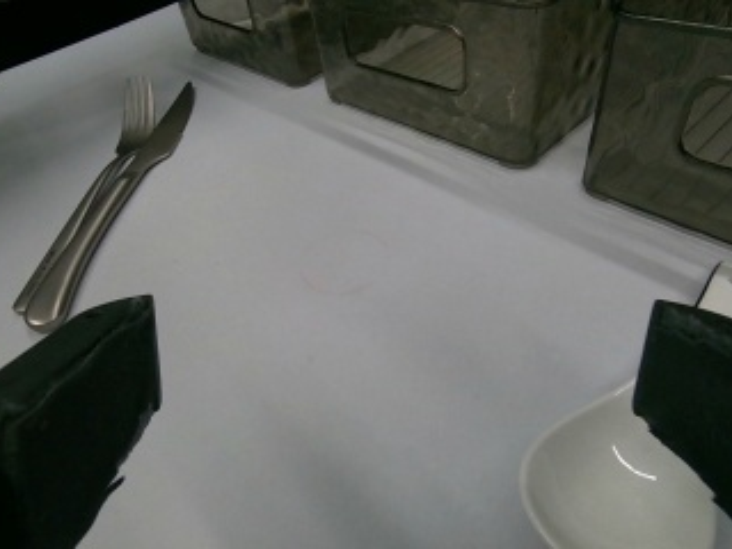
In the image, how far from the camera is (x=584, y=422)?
15.0cm

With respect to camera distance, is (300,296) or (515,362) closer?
(515,362)

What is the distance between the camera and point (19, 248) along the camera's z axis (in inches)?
10.39

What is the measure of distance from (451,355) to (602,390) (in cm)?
4.9

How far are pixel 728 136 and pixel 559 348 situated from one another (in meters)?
0.151

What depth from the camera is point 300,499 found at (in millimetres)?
150

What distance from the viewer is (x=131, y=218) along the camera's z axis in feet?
0.873

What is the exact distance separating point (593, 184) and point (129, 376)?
8.12 inches

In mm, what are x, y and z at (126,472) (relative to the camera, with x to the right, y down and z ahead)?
(-80, 67, 163)

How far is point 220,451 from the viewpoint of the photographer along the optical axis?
16.4 cm

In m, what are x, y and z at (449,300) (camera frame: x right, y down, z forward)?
(0.032, 0.010, 0.194)

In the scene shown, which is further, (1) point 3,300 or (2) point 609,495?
(1) point 3,300

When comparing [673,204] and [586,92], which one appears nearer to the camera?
[673,204]

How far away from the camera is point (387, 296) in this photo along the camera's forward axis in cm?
20.1

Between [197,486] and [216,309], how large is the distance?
75 millimetres

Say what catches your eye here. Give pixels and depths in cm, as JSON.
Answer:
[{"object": "white ceramic spoon", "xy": [605, 481], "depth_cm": 14.1}]

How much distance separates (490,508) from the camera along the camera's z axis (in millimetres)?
140

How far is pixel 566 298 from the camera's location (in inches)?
7.37
